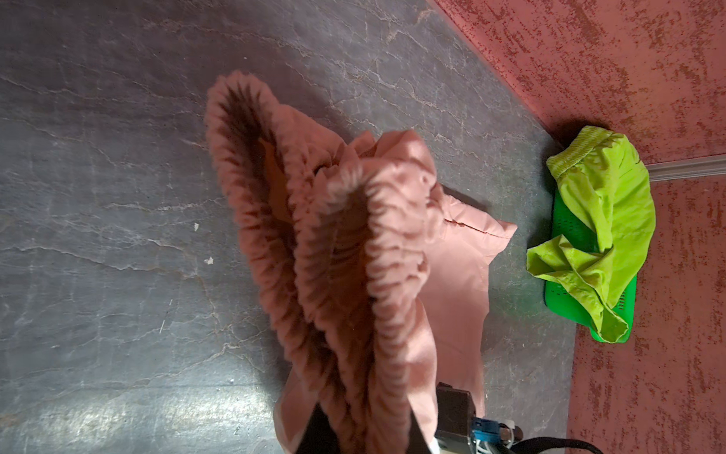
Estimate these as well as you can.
### Pixel (600, 442) vs pixel (657, 104): how much deeper into the scene is the first? Use m. Reply in plain English.
Behind pixel (657, 104), at a greater camera distance, sits pixel (600, 442), by 0.158m.

### Depth reading at pixel (189, 428)? Use m. Reply in plain English.
Pixel (189, 428) sits 0.218m from the camera.

### Please tell me whether pixel (631, 421) or pixel (110, 283) is farther from the camera. Reply in plain English.
When pixel (631, 421) and pixel (110, 283) are compared by camera distance, the farther is pixel (631, 421).

### Any idea how far pixel (189, 428) is from pixel (110, 283)? Use m. Reply in plain English.
The straight-line distance between pixel (189, 428) and pixel (110, 283) is 0.128m.

### From the camera's point of view, how much farther is pixel (485, 84) than pixel (243, 294)? Use m. Reply in plain English.
The depth of pixel (485, 84) exceeds that of pixel (243, 294) by 0.217m.

